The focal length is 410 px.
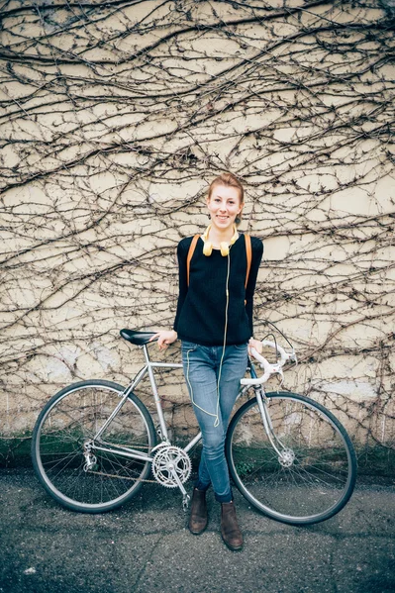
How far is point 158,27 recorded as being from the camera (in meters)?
2.80

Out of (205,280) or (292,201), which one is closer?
(205,280)

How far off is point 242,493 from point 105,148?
261 centimetres

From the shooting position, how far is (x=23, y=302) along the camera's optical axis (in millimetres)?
3155

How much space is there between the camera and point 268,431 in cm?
266

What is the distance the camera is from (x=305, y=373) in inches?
123

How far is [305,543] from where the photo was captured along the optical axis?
253 centimetres

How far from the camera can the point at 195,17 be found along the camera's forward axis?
2.78m

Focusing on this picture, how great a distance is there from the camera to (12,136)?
118 inches

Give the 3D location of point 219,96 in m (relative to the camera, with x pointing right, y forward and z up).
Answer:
(0.15, 2.86, 1.40)

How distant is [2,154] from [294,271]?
2.33 meters

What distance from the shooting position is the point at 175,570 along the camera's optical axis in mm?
2340

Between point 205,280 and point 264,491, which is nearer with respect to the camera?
point 205,280

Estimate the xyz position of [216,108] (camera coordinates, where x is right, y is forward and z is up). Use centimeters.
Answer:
(13, 288, 133)

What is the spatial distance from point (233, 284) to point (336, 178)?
1.26 m

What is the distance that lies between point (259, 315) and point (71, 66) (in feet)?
7.38

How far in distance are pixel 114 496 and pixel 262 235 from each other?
2.17m

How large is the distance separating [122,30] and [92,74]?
0.36 m

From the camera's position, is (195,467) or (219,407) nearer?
(219,407)

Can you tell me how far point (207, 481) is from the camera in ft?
8.64

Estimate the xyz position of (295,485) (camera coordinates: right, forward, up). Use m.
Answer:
(0.73, 3.02, -1.40)
